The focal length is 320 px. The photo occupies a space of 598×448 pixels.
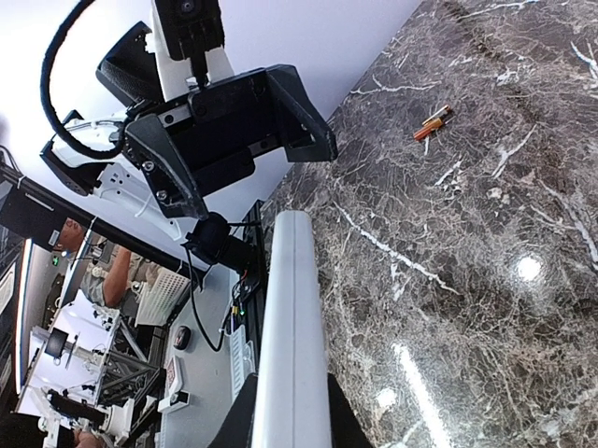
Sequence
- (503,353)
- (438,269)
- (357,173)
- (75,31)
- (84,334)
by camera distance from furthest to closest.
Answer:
(84,334) > (75,31) > (357,173) > (438,269) > (503,353)

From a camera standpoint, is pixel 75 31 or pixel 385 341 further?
pixel 75 31

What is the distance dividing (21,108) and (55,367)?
318.5 centimetres

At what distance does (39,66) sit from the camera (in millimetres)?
544

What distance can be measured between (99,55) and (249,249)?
0.563 metres

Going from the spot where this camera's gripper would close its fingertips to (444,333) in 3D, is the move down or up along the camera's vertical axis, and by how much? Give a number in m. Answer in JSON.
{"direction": "down", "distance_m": 0.039}

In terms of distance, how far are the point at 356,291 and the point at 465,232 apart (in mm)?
143

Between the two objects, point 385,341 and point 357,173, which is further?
point 357,173

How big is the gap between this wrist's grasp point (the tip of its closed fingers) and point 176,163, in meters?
0.109

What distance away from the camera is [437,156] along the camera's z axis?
339 millimetres

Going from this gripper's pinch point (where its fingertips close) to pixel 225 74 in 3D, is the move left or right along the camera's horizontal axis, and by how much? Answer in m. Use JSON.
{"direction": "left", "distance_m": 0.044}

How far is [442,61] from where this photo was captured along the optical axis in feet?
1.349

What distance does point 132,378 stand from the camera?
9.730 ft

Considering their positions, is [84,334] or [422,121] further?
[84,334]

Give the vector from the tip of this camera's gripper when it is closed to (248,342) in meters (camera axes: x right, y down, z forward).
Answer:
(-0.070, 0.143, 0.413)

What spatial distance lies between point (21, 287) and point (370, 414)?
6.310m

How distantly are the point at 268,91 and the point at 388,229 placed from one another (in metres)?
0.226

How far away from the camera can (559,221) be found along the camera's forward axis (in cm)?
18.6

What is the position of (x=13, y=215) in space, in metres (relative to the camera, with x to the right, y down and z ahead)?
(-0.864, -0.030, 0.741)

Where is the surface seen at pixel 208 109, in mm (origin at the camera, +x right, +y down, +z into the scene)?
(-51, -73, 189)

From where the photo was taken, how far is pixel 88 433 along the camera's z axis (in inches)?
27.86

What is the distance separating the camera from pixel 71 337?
9.030ft

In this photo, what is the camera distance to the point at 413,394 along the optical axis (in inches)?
8.98

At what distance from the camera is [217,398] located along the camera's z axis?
49.4 centimetres

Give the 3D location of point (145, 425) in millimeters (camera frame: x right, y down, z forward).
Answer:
(-417, 576, 733)

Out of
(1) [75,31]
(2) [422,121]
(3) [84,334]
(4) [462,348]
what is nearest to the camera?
(4) [462,348]

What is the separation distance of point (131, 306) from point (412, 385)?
1.469 m
